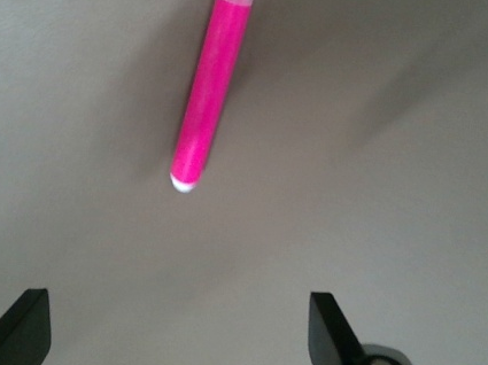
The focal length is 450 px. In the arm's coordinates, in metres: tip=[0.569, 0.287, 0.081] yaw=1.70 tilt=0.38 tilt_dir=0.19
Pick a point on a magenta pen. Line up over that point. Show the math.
Magenta pen: at (212, 93)
Going straight down, the gripper lands at: (186, 185)
Offset right in the image ≈ 0.015 m
Offset up in the image ≈ 0.051 m
Image right, in the arm's axes = (cos(yaw), sin(yaw)) = (cos(1.70), sin(1.70)) = (-0.129, 0.992)
Image up, in the arm's axes = (-sin(yaw), cos(yaw)) = (-0.992, -0.129)
Move = offset right * image right + offset up * image up = 0.015 * (-0.129, 0.992) + 0.051 * (-0.992, -0.129) = (-0.053, 0.008) m
New position = tip + move = (0.569, 0.287) + (-0.053, 0.008) = (0.516, 0.295) m
Length of the move = sqrt((-0.053)^2 + 0.008^2) = 0.054 m
Lined up before the move (within 0.02 m)? 0.054 >= 0.02, so no
